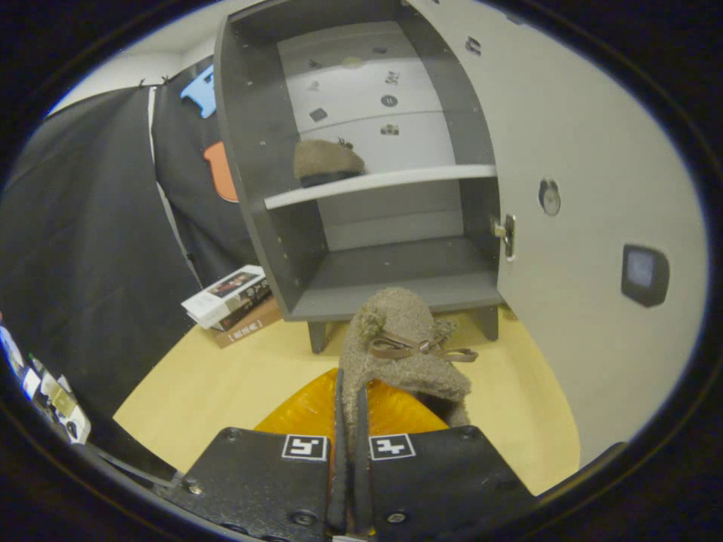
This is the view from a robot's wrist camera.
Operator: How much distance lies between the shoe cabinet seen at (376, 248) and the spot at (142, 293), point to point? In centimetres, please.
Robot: About 89.6 centimetres.
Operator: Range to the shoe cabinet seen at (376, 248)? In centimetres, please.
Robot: About 59.7 centimetres.
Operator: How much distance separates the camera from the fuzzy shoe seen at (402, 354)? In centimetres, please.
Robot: About 13.2 centimetres.
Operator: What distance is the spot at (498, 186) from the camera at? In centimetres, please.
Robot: About 29.2 centimetres.
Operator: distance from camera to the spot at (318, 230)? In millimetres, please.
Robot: About 562 millimetres.
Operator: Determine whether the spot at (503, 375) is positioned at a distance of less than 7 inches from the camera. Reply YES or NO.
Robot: NO.
